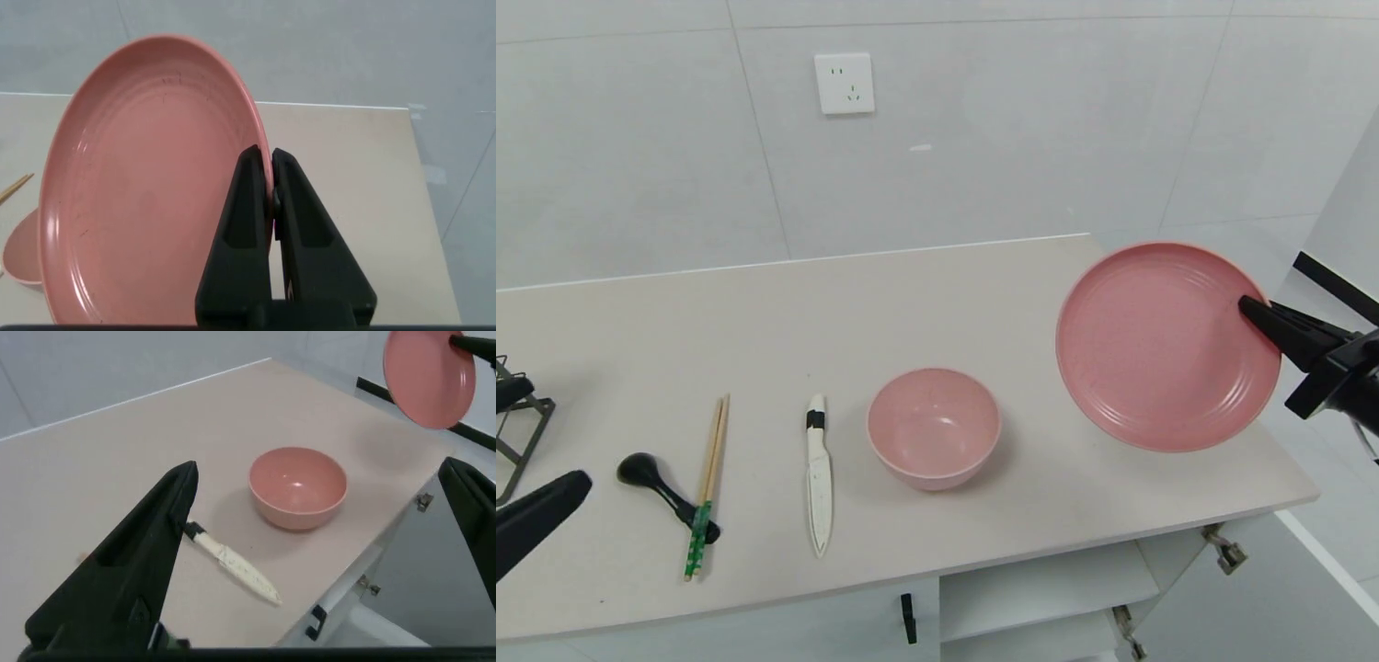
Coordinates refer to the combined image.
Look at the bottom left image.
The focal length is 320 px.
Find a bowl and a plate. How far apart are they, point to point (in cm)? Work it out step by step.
Bowl: pixel (298, 488), depth: about 53.2 cm
Plate: pixel (429, 368), depth: about 50.0 cm
Gap across the image: about 28.0 cm
Depth gap = 53.2 - 50.0 = 3.2 cm
Total distance = sqrt(gap across the image^2 + depth gap^2) = sqrt(28.0^2 + 3.2^2) = 28.2 cm
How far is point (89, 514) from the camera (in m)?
0.471
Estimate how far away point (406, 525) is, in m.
0.838
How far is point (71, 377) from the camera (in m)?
0.597
